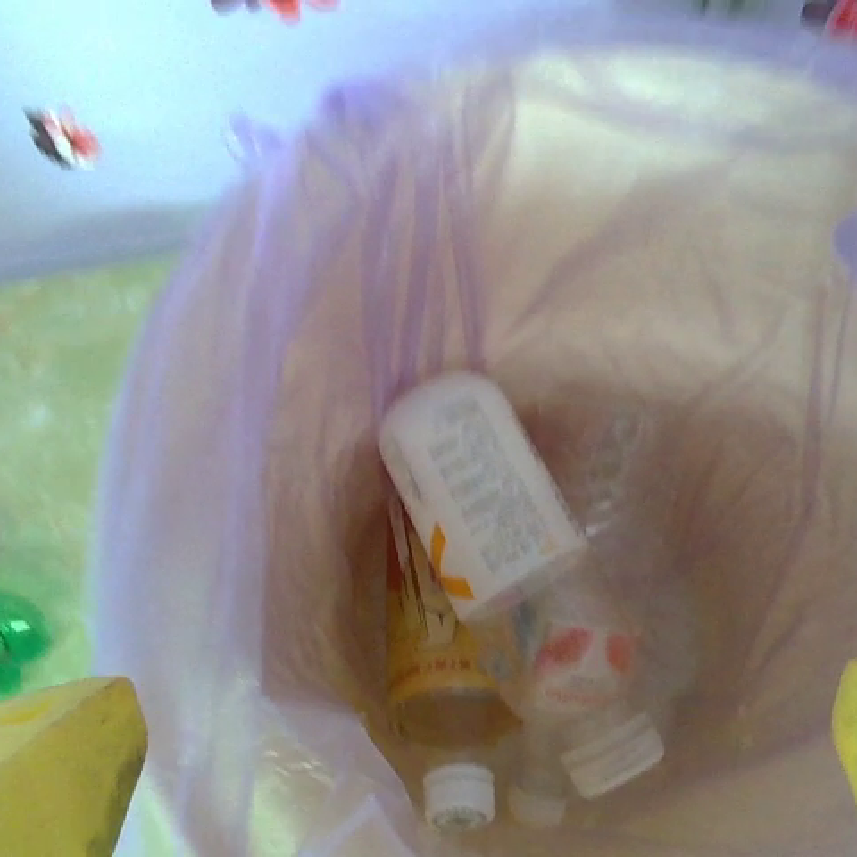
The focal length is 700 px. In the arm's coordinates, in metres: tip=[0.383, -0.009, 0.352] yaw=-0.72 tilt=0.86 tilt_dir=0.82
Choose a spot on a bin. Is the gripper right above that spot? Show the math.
Bin: pixel (720, 357)
Spot straight below the gripper: (471, 733)
Error right in the image ≈ 0.116 m
Error up in the image ≈ 0.153 m
Image right, in the arm's axes = (cos(yaw), sin(yaw)) = (cos(-0.72), sin(-0.72)) = (0.752, -0.659)
Image up, in the arm's axes = (-sin(yaw), cos(yaw)) = (0.659, 0.752)
Move = error right * image right + error up * image up = 0.116 * (0.752, -0.659) + 0.153 * (0.659, 0.752) = (0.188, 0.039) m
New position = tip + move = (0.383, -0.009) + (0.188, 0.039) = (0.571, 0.030) m
Length of the move = sqrt(0.188^2 + 0.039^2) = 0.192 m
Lined up (within 0.02 m)? 0.192 >= 0.02, so no
